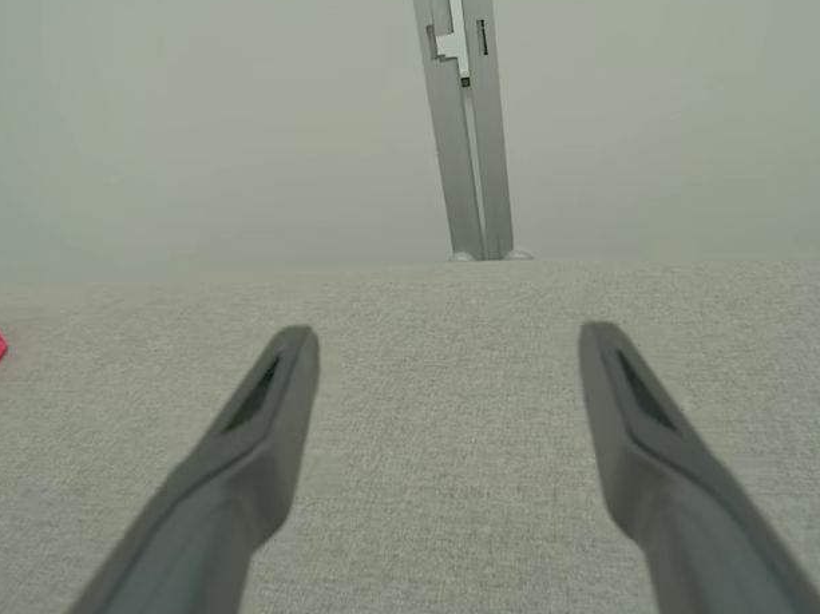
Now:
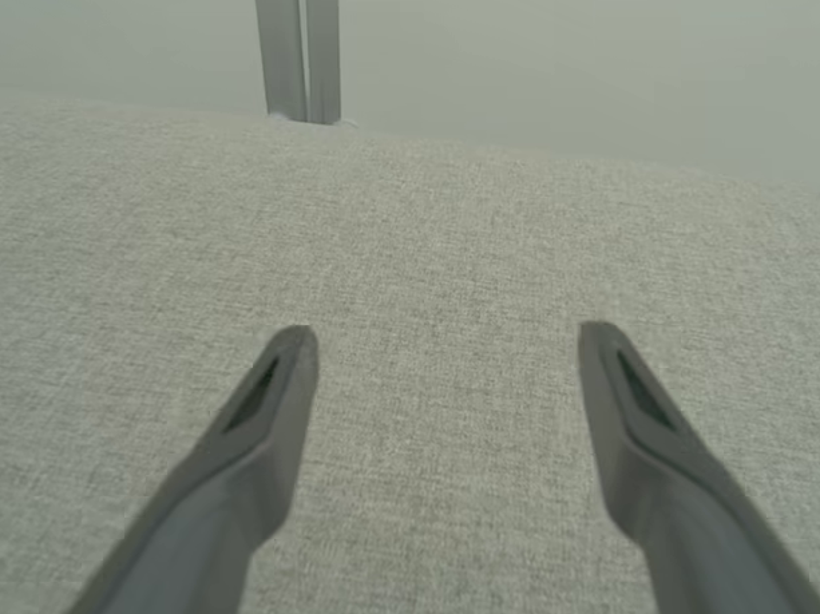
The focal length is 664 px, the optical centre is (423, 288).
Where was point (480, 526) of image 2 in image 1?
[761, 496]
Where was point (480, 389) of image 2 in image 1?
[733, 420]
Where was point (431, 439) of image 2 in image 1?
[711, 451]
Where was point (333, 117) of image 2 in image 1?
[507, 247]
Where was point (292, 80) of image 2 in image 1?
[471, 224]
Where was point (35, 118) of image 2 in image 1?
[345, 285]
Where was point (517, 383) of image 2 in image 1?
[756, 413]
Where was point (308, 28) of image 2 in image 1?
[481, 183]
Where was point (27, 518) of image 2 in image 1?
[486, 513]
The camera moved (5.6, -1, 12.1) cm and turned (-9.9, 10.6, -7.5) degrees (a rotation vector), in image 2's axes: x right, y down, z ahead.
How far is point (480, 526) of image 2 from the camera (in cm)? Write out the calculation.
In image 1: (761, 496)
Lens distortion: small
Without the rotation = (761, 496) rotated by (9.9, -10.6, 7.5) degrees = (589, 396)
Shift in y = 396 - 526 = -130 px
Pixels from centre = 396 - 288 = 108 px
Depth = (focal length · move down - pixels from centre · move ahead) / shift = (664 · (-1) - 108 · 12.1) / (-130) = (-664 - 1306.8) / (-130) = -1970.8 / (-130) = 15.2 cm
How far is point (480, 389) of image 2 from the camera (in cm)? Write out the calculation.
In image 1: (733, 420)
Lens distortion: small
Without the rotation = (733, 420) rotated by (9.9, -10.6, 7.5) degrees = (578, 327)
Shift in x = 578 - 480 = 98 px
Pixels from centre = 578 - 423 = 155 px
Depth = (focal length · move right - pixels from centre · move ahead) / shift = (664 · 5.6 - 155 · 12.1) / 98 = (3718.4 - 1875.5) / 98 = 1842.9 / 98 = 18.8 cm
